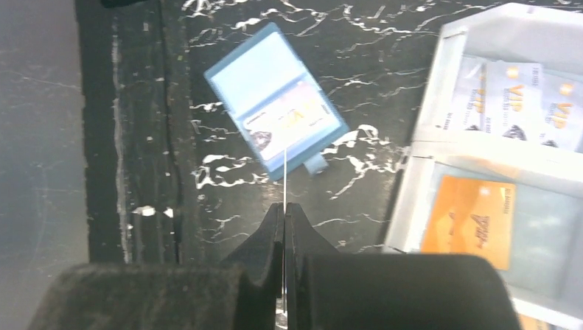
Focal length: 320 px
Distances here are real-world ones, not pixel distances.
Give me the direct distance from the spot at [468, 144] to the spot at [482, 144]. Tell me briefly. 1.0 cm or so.
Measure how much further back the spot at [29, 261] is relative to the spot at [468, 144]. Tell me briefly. 15.5 cm, approximately.
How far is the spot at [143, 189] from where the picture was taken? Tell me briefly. Close to 39.9 cm.
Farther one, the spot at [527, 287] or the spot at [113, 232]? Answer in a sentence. The spot at [113, 232] is the farther one.
